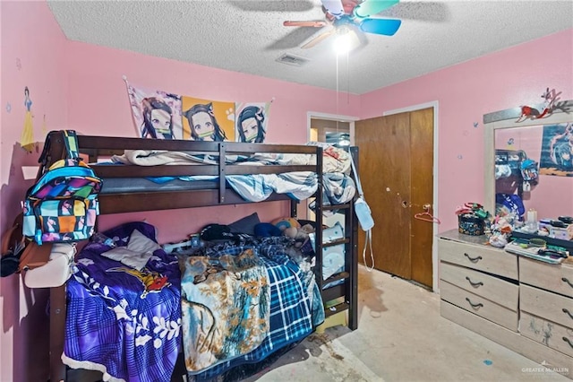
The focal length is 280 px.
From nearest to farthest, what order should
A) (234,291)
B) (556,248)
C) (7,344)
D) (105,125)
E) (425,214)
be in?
(7,344), (234,291), (556,248), (105,125), (425,214)

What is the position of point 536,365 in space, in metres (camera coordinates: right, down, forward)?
(1.70, 1.18, 1.91)

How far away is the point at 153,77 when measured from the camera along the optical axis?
2.54 metres

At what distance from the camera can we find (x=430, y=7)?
1.79 m

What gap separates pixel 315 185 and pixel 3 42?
172cm

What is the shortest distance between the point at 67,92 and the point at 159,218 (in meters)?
1.21

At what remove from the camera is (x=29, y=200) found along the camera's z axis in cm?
110

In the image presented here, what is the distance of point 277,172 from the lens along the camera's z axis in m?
1.87

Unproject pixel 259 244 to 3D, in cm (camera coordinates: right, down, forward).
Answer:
(-22, 44, 232)

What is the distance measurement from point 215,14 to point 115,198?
53.0 inches

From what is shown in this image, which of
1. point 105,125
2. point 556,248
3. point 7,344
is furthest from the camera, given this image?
point 105,125

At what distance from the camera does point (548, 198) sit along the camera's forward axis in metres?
2.26

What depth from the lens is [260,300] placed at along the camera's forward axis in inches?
69.3

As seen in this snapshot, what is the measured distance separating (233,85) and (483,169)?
2589 mm

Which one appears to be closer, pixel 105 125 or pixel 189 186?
pixel 189 186

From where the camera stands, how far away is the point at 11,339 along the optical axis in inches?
48.6

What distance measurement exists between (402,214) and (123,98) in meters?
3.09

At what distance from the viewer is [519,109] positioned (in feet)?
7.70

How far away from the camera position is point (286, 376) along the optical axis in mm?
1849

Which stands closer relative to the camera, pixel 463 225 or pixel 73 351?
pixel 73 351

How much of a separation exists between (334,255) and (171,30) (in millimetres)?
2121

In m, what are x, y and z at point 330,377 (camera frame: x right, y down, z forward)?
(0.29, 1.21, 1.83)

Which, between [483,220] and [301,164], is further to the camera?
[483,220]
